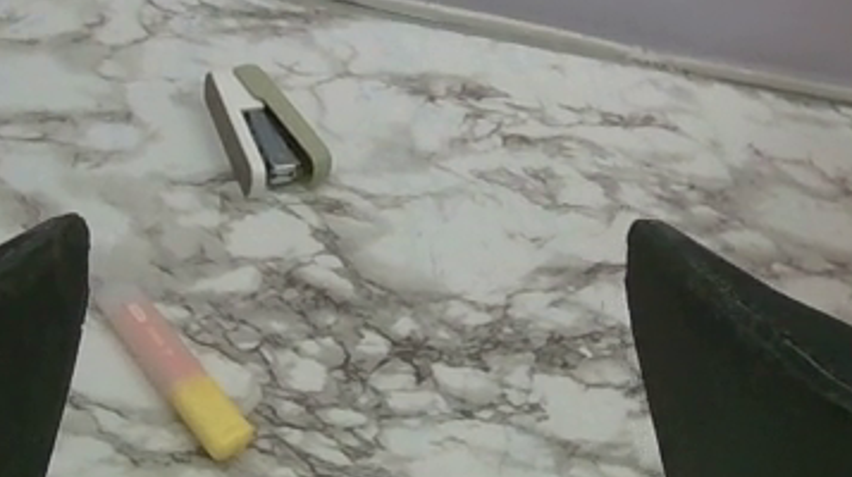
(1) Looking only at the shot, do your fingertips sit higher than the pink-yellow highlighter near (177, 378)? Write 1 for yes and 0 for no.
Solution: 1.
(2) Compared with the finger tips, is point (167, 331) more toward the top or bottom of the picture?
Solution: Bottom.
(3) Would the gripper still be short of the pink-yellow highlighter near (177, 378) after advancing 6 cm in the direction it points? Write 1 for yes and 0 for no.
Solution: 1
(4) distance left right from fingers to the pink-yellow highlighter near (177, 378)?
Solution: Left 10.4 cm.
